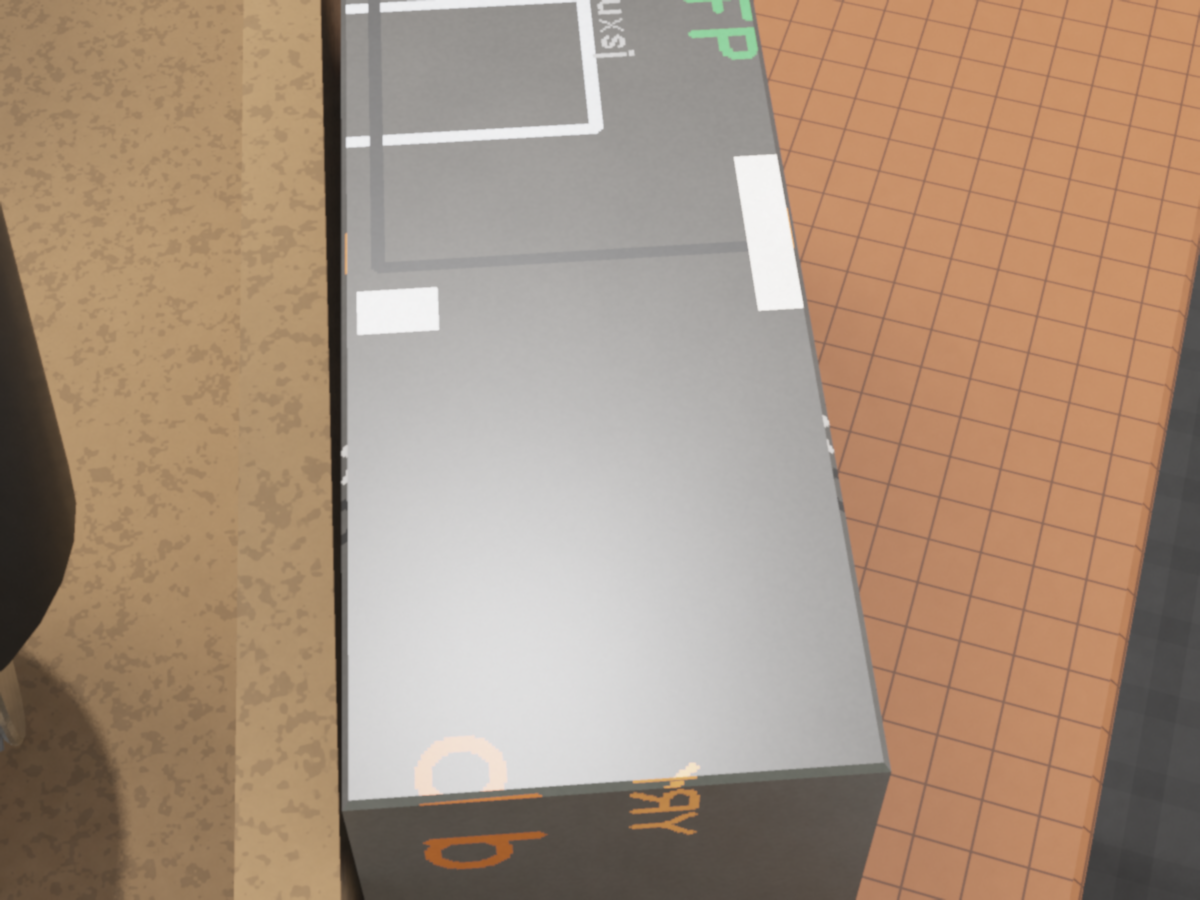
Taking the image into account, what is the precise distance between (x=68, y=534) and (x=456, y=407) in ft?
0.209

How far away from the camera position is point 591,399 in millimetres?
237

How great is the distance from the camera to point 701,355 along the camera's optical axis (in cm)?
24.1

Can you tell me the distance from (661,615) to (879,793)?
0.031 meters

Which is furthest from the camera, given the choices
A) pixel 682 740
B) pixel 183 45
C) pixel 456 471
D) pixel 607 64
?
pixel 183 45

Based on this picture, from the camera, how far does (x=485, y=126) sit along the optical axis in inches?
10.39

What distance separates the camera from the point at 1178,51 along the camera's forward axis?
40.6 cm

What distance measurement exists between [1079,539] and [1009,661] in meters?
0.028

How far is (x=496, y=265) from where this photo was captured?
0.250 metres

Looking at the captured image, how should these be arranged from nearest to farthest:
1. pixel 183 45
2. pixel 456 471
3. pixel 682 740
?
pixel 682 740
pixel 456 471
pixel 183 45

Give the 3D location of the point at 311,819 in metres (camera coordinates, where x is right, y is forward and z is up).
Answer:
(-0.033, 0.223, -0.042)

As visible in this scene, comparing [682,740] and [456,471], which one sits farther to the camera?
[456,471]

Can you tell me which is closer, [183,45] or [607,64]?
[607,64]

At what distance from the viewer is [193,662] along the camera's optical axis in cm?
31.7

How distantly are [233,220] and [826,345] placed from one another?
0.378 feet

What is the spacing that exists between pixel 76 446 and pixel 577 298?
13.1 cm

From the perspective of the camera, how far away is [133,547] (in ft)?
1.080

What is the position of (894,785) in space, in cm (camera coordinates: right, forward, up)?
(4.7, 31.0, -5.3)

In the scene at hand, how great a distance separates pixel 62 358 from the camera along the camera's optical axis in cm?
35.3

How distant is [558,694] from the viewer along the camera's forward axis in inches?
8.43

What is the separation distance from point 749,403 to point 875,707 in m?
0.043

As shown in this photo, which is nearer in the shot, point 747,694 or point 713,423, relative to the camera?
point 747,694

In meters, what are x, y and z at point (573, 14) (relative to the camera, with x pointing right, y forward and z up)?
(-0.004, 0.276, 0.062)
